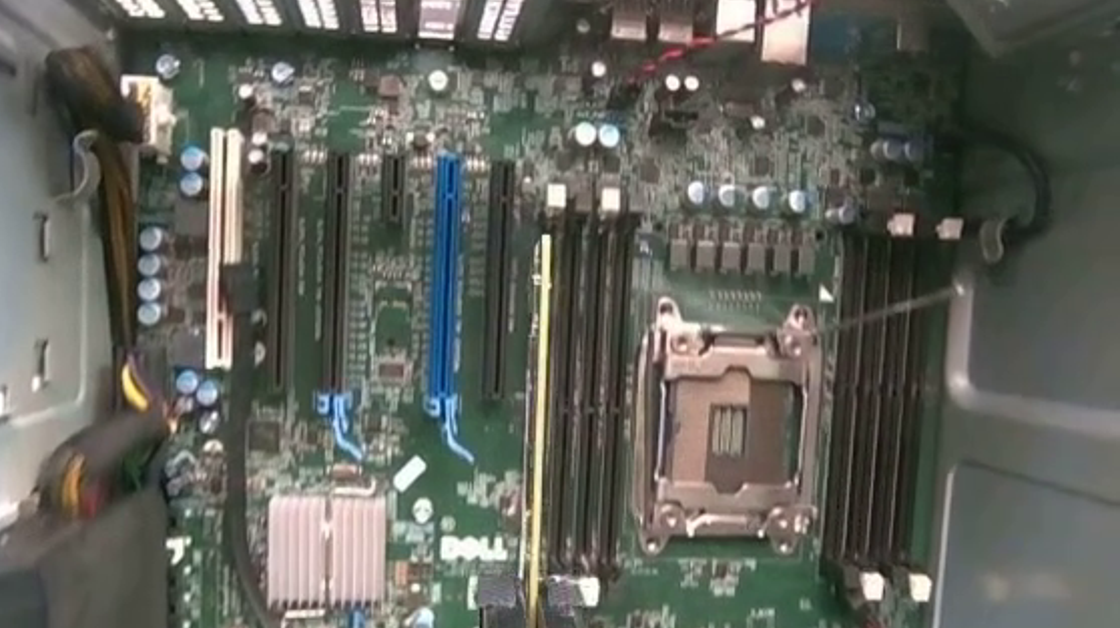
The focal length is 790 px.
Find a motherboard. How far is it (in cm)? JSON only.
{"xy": [565, 283], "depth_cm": 30.7}
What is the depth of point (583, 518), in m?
0.312
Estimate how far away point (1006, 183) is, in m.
0.297
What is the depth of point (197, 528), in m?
0.304
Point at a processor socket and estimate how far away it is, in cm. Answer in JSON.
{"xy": [729, 400], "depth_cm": 31.5}
